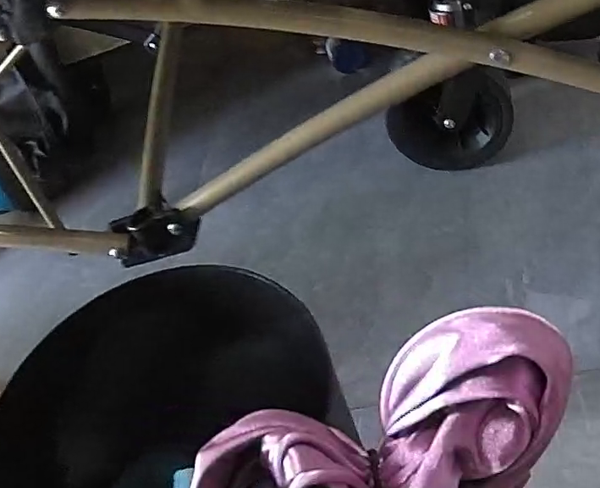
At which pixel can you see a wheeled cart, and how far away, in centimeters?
(454, 130), 79.4 centimeters

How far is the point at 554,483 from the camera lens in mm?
482

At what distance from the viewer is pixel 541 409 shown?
12.3 cm

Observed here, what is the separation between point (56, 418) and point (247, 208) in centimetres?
55.3

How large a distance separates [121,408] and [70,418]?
0.143 feet

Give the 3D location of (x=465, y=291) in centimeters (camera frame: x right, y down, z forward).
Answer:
(18.2, 5.1, 67.6)

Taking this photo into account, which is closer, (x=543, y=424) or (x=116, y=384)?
(x=543, y=424)

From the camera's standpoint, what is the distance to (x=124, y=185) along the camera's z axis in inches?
42.19

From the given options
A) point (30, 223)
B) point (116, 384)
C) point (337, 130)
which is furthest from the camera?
point (30, 223)

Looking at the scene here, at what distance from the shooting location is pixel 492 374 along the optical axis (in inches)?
4.89

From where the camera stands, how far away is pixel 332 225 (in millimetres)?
825

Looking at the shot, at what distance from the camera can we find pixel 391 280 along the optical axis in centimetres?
72.1

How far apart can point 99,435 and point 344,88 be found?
0.826 m

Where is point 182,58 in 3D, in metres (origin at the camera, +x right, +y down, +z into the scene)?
(-0.285, -0.446, 1.448)

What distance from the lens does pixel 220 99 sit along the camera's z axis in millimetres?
1215

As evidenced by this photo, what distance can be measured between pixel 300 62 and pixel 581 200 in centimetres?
68.9

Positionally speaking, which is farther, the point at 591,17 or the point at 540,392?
the point at 591,17

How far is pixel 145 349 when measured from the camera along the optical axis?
42.3 centimetres
